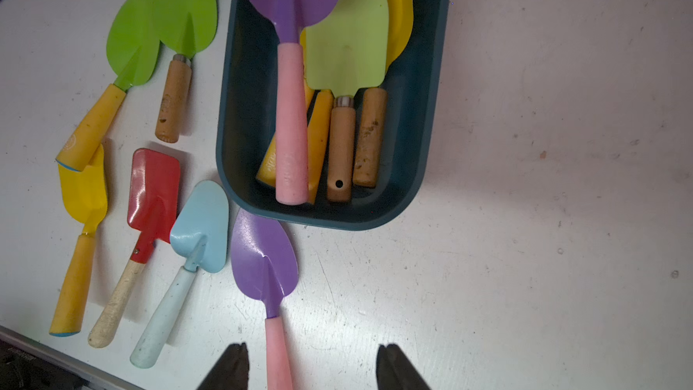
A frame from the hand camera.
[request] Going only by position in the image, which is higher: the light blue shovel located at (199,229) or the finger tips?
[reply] the light blue shovel located at (199,229)
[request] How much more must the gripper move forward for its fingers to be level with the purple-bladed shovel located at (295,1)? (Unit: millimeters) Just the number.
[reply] 154
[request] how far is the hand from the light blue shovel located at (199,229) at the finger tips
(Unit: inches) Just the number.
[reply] 9.2
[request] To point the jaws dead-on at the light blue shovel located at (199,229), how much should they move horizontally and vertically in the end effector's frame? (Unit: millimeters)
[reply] left: 133; down: 57
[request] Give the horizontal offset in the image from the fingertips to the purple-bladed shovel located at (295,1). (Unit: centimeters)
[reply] left: 1.7
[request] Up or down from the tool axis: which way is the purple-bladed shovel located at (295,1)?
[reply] up
